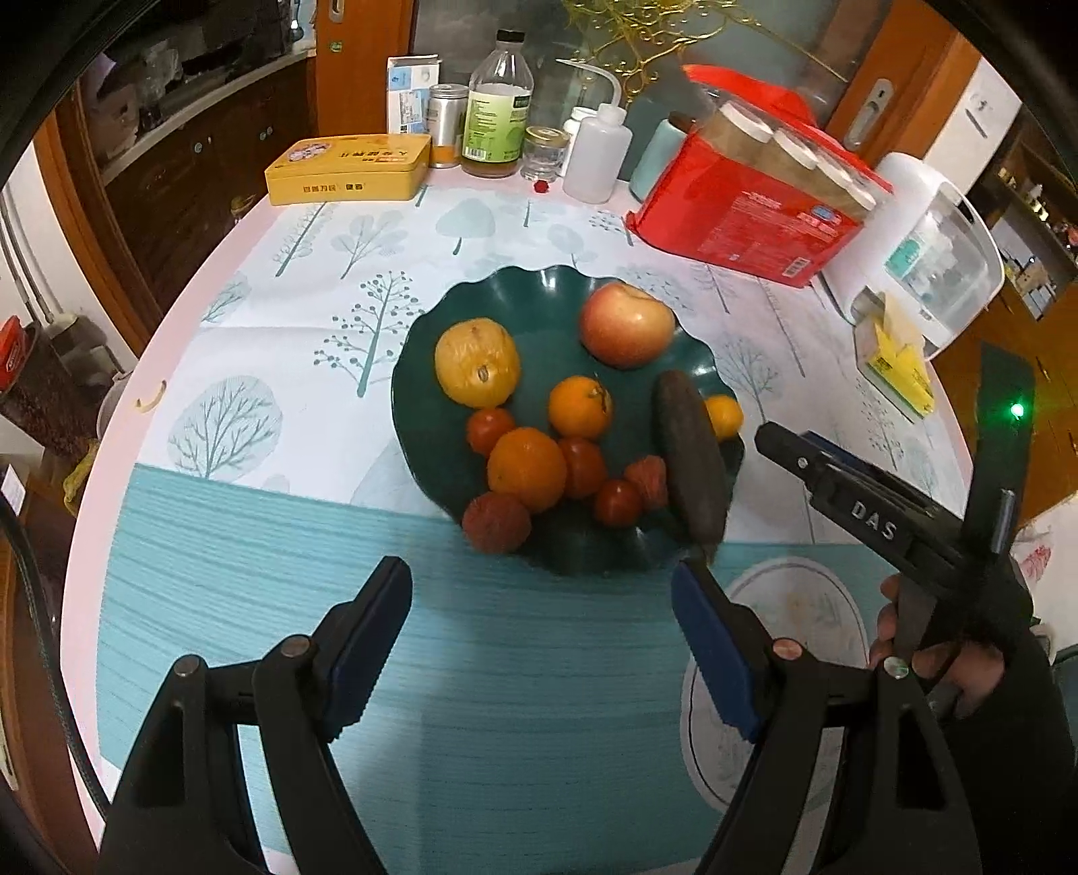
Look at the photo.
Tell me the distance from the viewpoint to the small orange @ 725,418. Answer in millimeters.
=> 269 mm
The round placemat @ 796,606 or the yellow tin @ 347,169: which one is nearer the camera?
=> The round placemat
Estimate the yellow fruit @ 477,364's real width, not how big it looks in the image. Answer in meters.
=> 0.051 m
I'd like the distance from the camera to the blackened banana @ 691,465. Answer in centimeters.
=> 22.4 cm
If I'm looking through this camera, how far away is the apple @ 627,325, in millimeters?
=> 263 mm
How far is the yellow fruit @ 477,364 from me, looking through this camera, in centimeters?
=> 23.4 cm
